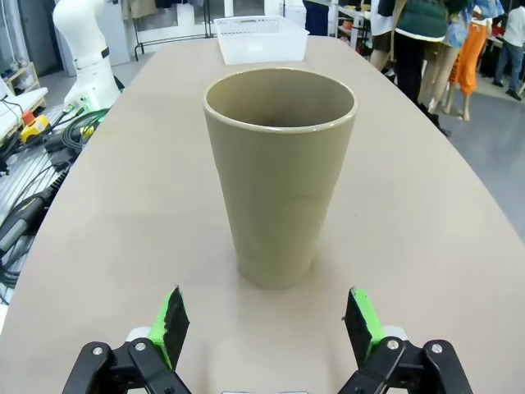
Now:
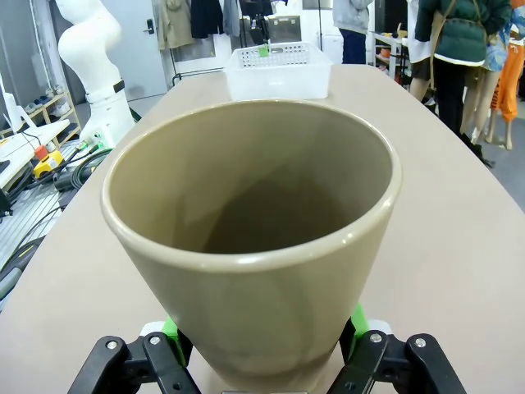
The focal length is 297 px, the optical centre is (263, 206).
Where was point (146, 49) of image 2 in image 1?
[111, 19]
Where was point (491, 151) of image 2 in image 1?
[449, 121]
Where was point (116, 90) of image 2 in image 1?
[103, 56]
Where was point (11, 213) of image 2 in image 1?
[7, 173]
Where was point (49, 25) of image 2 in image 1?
[13, 0]
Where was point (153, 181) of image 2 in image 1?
[238, 95]
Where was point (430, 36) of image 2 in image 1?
[392, 11]
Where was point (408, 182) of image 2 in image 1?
[368, 128]
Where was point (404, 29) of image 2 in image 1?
[368, 3]
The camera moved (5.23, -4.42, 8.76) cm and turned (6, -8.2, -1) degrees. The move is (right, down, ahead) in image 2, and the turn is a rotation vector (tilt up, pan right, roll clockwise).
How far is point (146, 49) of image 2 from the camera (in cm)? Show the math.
Same point in image 1: (111, 19)
Lens distortion: too large to triangulate
Depth ≈ 321.1 cm
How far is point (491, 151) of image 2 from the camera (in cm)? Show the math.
Same point in image 1: (449, 121)
Lens distortion: too large to triangulate
Depth ≈ 200.6 cm
